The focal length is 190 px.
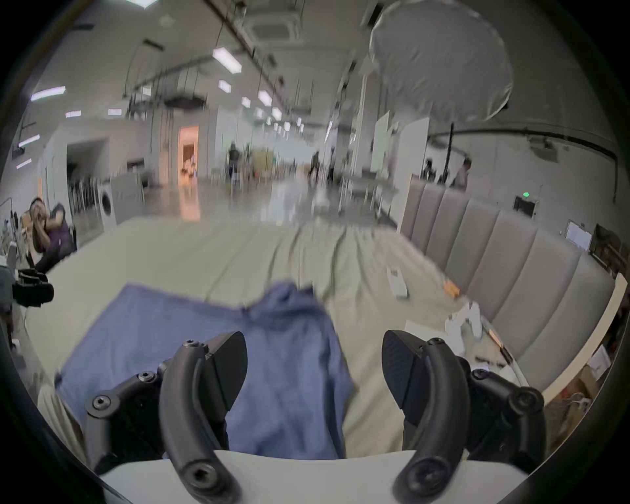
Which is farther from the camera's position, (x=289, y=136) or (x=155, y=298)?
(x=289, y=136)

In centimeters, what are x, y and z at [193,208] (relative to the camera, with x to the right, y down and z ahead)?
(-258.2, -92.2, 335.2)

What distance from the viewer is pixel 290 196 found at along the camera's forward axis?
15.064 feet

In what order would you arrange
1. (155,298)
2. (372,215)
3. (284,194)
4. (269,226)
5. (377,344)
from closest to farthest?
(377,344) < (155,298) < (269,226) < (372,215) < (284,194)

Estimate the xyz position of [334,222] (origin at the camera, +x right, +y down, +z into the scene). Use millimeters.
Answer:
(298, -460, 2896)

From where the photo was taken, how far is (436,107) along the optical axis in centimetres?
73.4

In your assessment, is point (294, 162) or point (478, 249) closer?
point (478, 249)

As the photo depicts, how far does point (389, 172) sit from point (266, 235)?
341.0cm

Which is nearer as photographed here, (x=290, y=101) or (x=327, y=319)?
(x=327, y=319)

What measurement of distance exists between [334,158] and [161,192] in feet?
21.706

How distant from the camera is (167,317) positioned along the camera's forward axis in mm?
363

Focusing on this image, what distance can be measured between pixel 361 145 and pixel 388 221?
10.610ft

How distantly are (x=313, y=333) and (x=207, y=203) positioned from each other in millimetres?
4362

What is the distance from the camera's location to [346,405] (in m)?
0.253

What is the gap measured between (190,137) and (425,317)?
8.431 metres

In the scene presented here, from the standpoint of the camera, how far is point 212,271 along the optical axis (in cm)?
57.6

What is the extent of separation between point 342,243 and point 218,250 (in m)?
0.558

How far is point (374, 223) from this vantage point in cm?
311.9

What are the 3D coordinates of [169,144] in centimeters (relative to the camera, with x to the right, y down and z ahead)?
(-579.3, -428.9, 507.9)

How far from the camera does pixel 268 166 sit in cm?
670.3

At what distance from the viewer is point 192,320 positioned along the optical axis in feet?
1.243

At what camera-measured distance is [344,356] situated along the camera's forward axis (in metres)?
0.352

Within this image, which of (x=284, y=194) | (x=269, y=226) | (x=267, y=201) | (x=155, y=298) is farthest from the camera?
(x=284, y=194)
